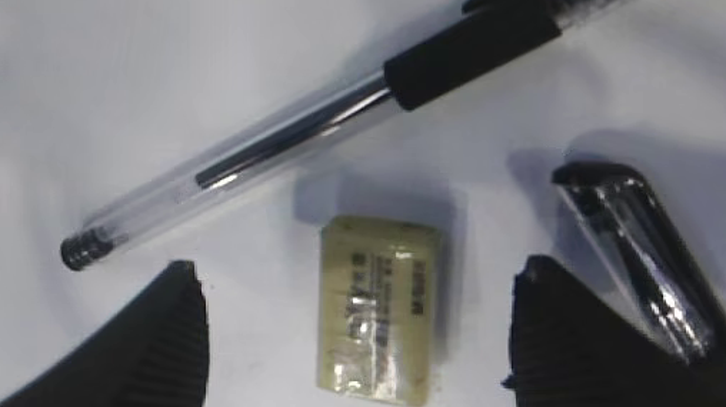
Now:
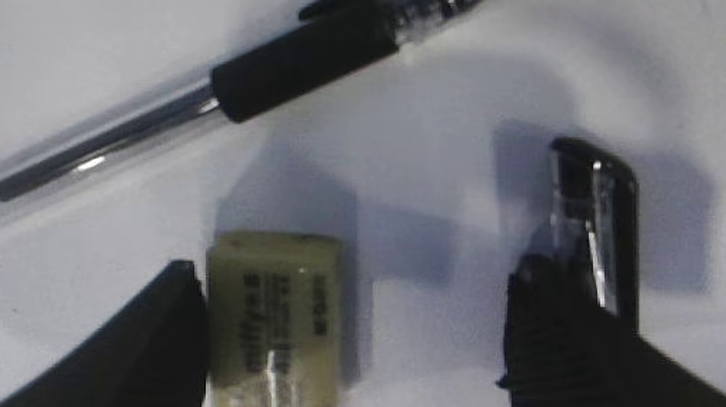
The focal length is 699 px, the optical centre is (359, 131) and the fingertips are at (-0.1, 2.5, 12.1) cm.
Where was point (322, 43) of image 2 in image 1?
[486, 32]
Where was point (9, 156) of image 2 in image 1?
[209, 148]
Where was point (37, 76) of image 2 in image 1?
[234, 76]
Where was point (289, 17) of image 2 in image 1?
[451, 13]
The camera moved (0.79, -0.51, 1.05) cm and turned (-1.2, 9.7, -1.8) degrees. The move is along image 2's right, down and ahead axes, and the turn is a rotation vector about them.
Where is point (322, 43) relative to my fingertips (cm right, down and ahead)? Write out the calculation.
Same point in image 1: (486, 32)
Lens distortion: small
Without the rotation = (486, 32) rotated by (1.2, -9.7, 1.8) degrees = (370, 21)
Parallax in x = 370 − 322 = 48 px
Pixels from centre = 370 − 359 = 11 px
Depth = (focal length × move right − pixels from centre × move ahead) ÷ parallax = (699 × 0.79 − 11 × 1.05) ÷ 48 = (552.21 − 11.55) ÷ 48 = 540.66 ÷ 48 = 11.3 cm
Right of the camera = (x − centre x) × depth ÷ focal length = (322 − 359) × 11.3 ÷ 699 = -0.6 cm
Down from the camera = (y − centre y) × depth ÷ focal length = (43 − 131) × 11.3 ÷ 699 = -1.4 cm
Offset = (right, down, depth) − fingertips = (-0.6, -1.4, 11.3) − (-0.1, 2.5, 12.1) = (-0.5, -3.9, -0.8) cm
Between the fingers? no
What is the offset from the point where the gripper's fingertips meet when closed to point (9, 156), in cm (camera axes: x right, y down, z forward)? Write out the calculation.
Same point in image 1: (209, 148)
Lens distortion: small
Without the rotation = (209, 148) rotated by (1.2, -9.7, 1.8) degrees = (79, 127)
Parallax in x = 79 − 9 = 70 px
Pixels from centre = 79 − 359 = -280 px
Depth = (focal length × move right − pixels from centre × move ahead) ÷ parallax = (699 × 0.79 − (-280) × 1.05) ÷ 70 = (552.21 − (-294)) ÷ 70 = 846.21 ÷ 70 = 12.1 cm
Right of the camera = (x − centre x) × depth ÷ focal length = (9 − 359) × 12.1 ÷ 699 = -6.1 cm
Down from the camera = (y − centre y) × depth ÷ focal length = (156 − 131) × 12.1 ÷ 699 = 0.4 cm
Offset = (right, down, depth) − fingertips = (-6.1, 0.4, 12.1) − (-0.1, 2.5, 12.1) = (-6.0, -2.1, 0.0) cm
Between the fingers? no
